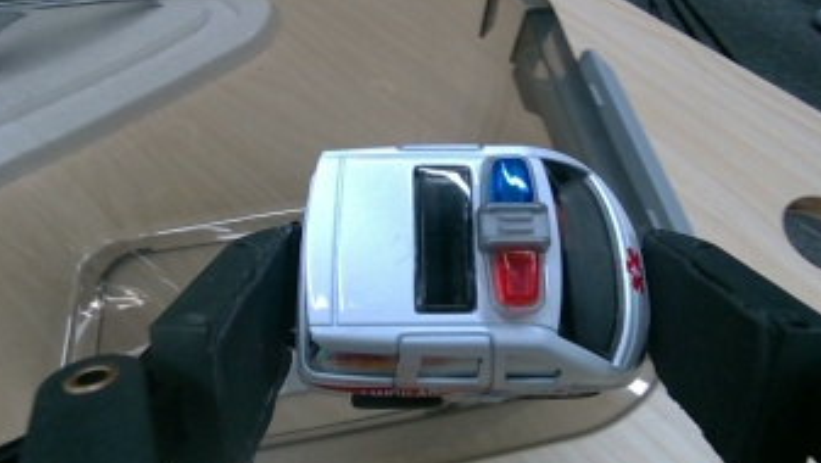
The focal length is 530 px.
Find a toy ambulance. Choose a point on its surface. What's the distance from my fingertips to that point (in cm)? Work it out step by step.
Where the fingertips would meet: pixel (462, 257), depth ≈ 11.2 cm
Toy ambulance: pixel (471, 266), depth ≈ 8.3 cm
Ahead = object depth - fingertip depth = 8.3 - 11.2 = -2.9 cm
Right of the fingertips ≈ -0.1 cm
Down from the fingertips ≈ 0.0 cm
Total distance = √(ahead² + right² + down²) = √((-2.9)² + (-0.1)² + 0.0²) = 2.9 cm
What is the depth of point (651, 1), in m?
1.36
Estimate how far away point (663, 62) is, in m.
0.35
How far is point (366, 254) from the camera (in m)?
0.09
